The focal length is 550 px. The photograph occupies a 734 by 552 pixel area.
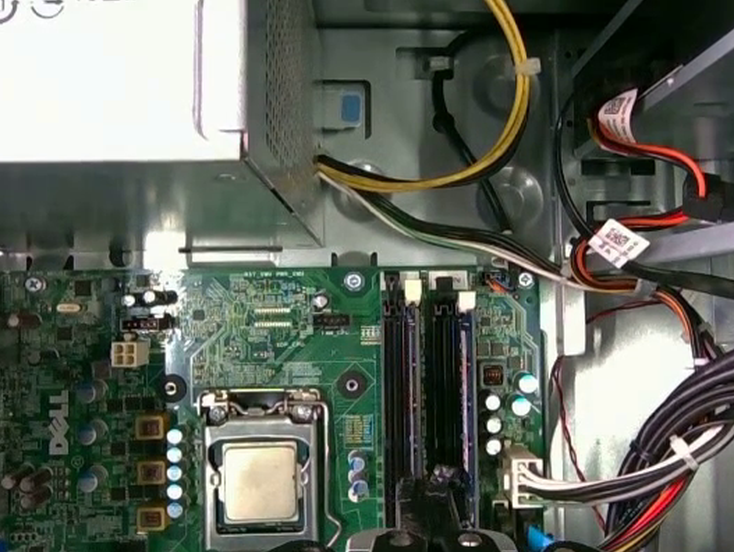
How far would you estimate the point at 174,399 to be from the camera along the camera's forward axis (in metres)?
0.23

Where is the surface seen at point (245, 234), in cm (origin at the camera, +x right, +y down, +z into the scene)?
(-4.4, -1.5, 20.3)

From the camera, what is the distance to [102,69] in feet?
0.31

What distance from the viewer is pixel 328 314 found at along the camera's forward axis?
8.98 inches

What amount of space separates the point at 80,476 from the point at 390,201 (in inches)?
6.84

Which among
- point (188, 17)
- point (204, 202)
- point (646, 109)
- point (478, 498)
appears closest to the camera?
point (188, 17)

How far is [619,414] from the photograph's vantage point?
0.816 feet

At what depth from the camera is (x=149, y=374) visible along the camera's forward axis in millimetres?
235

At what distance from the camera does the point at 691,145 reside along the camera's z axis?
0.22 metres

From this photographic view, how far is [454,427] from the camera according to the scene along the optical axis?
22.5cm

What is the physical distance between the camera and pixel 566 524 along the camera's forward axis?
23.9 centimetres

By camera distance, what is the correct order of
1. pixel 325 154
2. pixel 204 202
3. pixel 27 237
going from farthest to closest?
pixel 325 154, pixel 27 237, pixel 204 202

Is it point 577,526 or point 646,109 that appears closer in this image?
point 646,109

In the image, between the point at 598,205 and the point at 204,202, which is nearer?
the point at 204,202

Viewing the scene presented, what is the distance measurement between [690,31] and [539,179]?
100 mm

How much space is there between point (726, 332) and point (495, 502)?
4.35 inches

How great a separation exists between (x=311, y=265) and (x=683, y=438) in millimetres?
157

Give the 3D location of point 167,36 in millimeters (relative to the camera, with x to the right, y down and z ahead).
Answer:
(-34, -40, 95)

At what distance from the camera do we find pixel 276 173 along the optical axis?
0.13 meters

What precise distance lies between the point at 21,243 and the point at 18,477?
3.82 inches

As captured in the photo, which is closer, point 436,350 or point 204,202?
point 204,202

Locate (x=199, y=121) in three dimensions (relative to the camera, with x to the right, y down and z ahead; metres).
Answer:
(-0.028, -0.026, 0.094)
